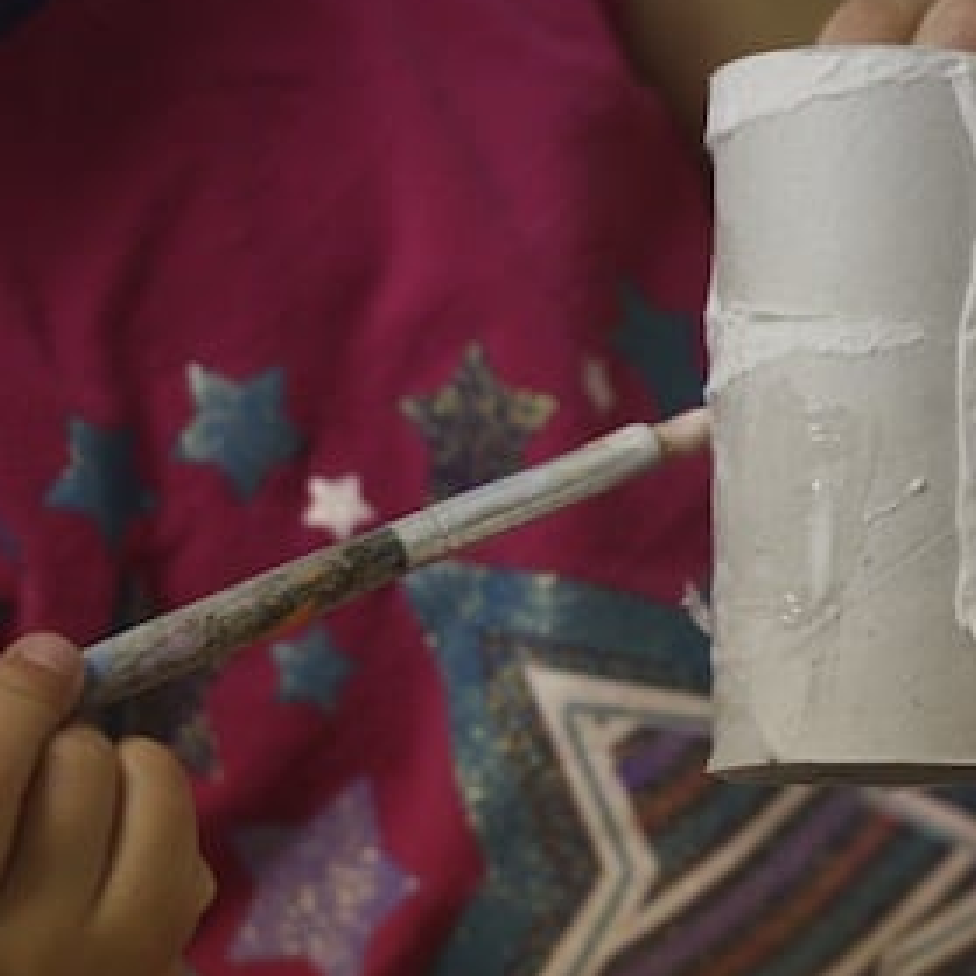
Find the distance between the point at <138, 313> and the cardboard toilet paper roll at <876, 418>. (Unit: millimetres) Around 155 mm.
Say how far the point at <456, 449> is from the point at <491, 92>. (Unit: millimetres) It's about 64 mm.
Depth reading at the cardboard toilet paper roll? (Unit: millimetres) That's 514 mm.
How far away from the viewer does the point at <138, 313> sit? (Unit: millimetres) Roughly 616 mm from the viewpoint.
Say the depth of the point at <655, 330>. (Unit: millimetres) Close to 639 mm.
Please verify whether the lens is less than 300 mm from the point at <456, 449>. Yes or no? no
